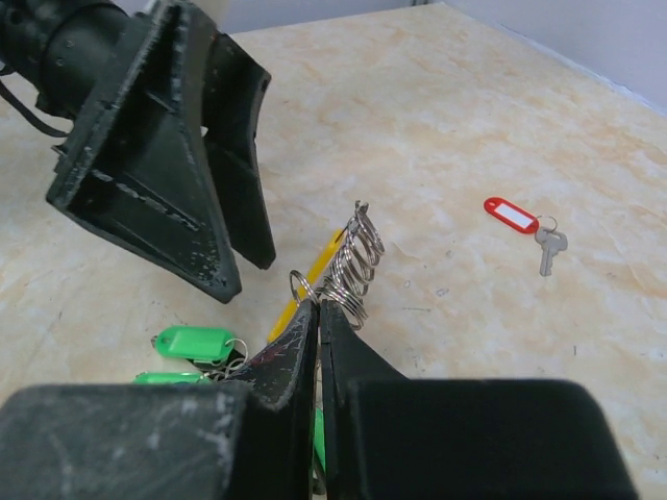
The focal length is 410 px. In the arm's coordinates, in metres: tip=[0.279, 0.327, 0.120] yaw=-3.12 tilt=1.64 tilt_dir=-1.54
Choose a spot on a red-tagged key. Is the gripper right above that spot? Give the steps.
Red-tagged key: at (498, 207)
Spot straight below the gripper: (314, 422)
Gap right in the image ≈ 0.152 m
Gap up in the image ≈ 0.180 m
Image right, in the arm's axes = (cos(yaw), sin(yaw)) = (cos(-3.12), sin(-3.12)) = (-1.000, -0.022)
Image up, in the arm's axes = (-sin(yaw), cos(yaw)) = (0.022, -1.000)
Move = gap right × image right + gap up × image up = 0.152 × (-1.000, -0.022) + 0.180 × (0.022, -1.000) = (-0.148, -0.183) m
New position = tip + move = (0.279, 0.327) + (-0.148, -0.183) = (0.131, 0.144) m
Distance to move = √((-0.148)² + (-0.183)²) = 0.235 m
Lined up (within 0.02 m)? 0.235 ≥ 0.02, so no
